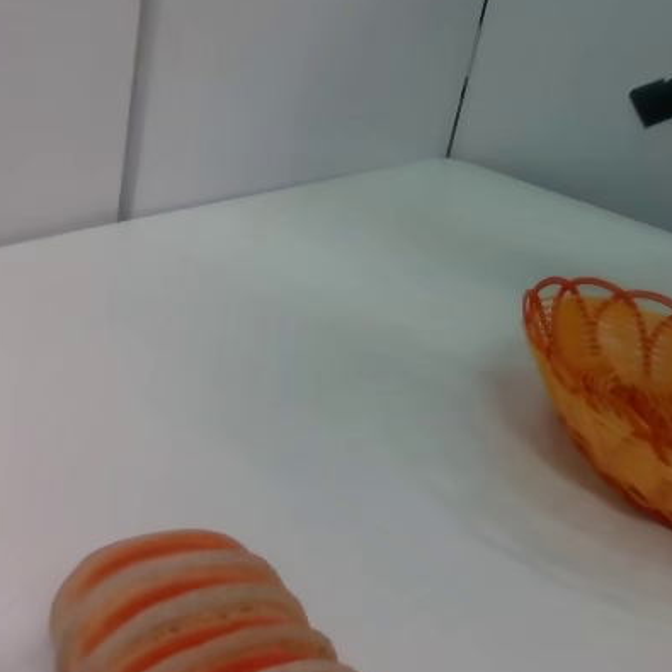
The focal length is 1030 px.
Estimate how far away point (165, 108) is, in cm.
58.2
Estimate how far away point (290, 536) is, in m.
0.35
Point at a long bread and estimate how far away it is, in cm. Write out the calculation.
Position in the image: (201, 618)
Edge pixels: (50, 613), (305, 613)
Span in the image = 305 − 50 = 255 px
True span ≈ 6.4 cm
Depth = focal length × true span ÷ span in the image = 1030 × 6.4 ÷ 255 = 25.9 cm
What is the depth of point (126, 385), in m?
0.41
